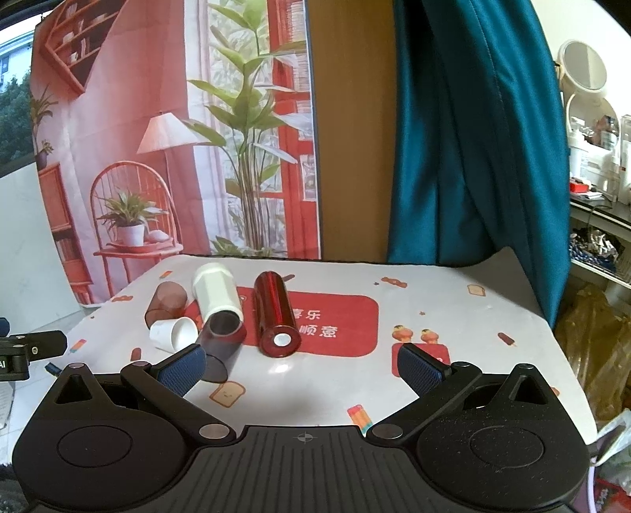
What's the camera's distance to the point at (504, 117) in mm? Number only. 342
Could you tell me how far apart the point at (280, 108) and the point at (504, 117) really are in mm? Number only. 632
What depth would a depth sensor at the camera report for the point at (64, 218) in mm? Number only. 968
Does the point at (280, 108) fall at a range of less than 1300 mm from the camera? yep
need distance the point at (97, 118) to the point at (538, 258)
(Unit: mm) Number only. 1360
camera to the point at (72, 208) distance pls
(Unit: mm) Number only. 947
What's farther from the viewpoint: the point at (538, 258) or the point at (64, 203)? point at (64, 203)
I want to know how far the point at (64, 218) is from the point at (64, 203). (Unit: mm) Number only. 69
